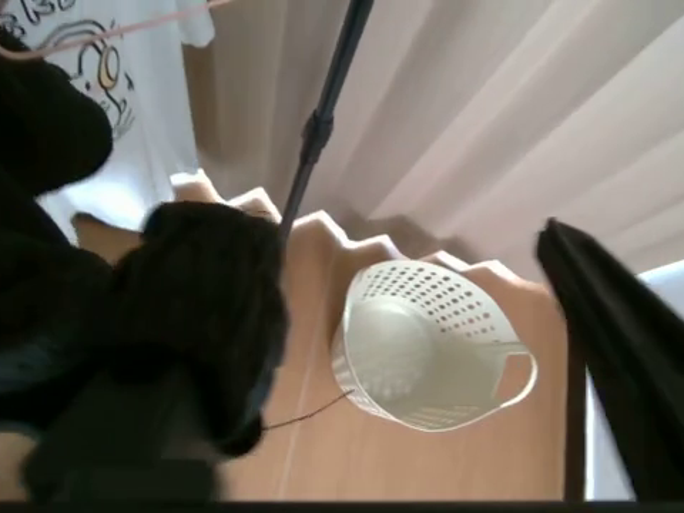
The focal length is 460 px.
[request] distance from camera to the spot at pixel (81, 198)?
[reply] Looks like 87.8 centimetres.
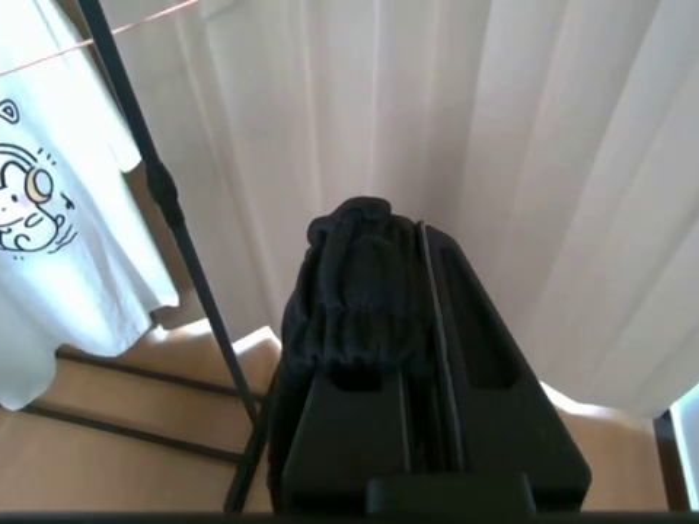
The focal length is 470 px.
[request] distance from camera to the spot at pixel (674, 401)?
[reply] Looks like 113.1 centimetres.
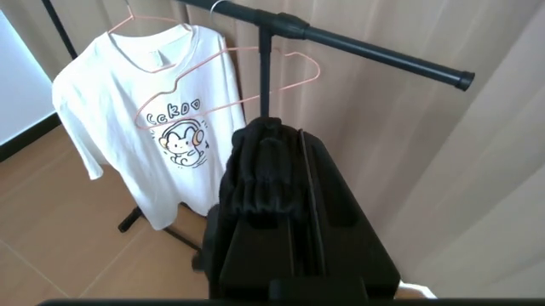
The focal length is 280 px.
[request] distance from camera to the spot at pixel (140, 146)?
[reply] Looks like 84.3 centimetres.
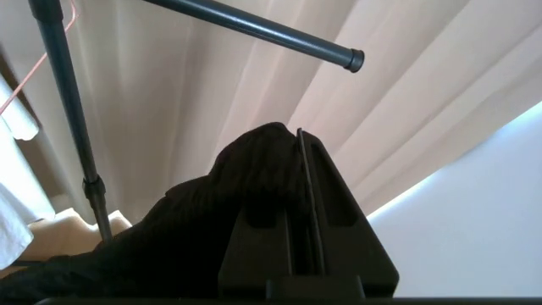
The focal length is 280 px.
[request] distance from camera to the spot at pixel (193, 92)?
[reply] Looks like 68.5 centimetres.
